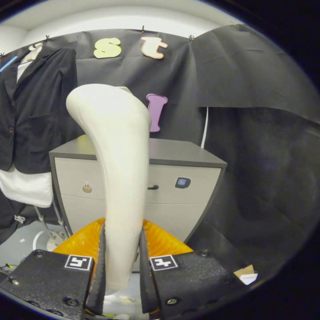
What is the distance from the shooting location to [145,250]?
0.267 feet

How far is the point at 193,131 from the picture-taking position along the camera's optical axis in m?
0.980

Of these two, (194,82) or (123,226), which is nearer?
(123,226)

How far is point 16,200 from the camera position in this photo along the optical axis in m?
0.364

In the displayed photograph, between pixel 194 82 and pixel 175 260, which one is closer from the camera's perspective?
pixel 175 260

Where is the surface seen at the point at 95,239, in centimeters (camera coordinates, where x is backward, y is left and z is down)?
(-8.8, 4.6, 7.0)

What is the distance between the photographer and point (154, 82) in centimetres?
83.0

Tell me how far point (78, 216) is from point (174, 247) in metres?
0.471

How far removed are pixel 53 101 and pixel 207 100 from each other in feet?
2.634

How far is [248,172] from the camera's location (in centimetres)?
67.8

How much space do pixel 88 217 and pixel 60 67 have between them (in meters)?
0.644

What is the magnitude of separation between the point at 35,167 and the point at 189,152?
1.881ft

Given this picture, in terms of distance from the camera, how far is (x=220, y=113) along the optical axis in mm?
818

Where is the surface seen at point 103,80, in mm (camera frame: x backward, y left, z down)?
(-755, 322, -599)

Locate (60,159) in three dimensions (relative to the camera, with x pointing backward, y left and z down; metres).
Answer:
(-0.336, 0.272, -0.005)

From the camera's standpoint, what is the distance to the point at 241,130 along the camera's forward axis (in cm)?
69.3

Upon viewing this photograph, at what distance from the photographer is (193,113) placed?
0.936 m

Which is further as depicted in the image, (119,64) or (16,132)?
(119,64)

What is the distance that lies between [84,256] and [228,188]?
88.4cm

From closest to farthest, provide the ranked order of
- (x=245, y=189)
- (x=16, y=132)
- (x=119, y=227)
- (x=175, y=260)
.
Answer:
(x=175, y=260)
(x=119, y=227)
(x=16, y=132)
(x=245, y=189)

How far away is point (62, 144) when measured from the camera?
0.446m

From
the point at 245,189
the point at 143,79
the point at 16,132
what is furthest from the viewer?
the point at 143,79

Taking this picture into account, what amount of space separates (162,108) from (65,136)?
26.40 inches
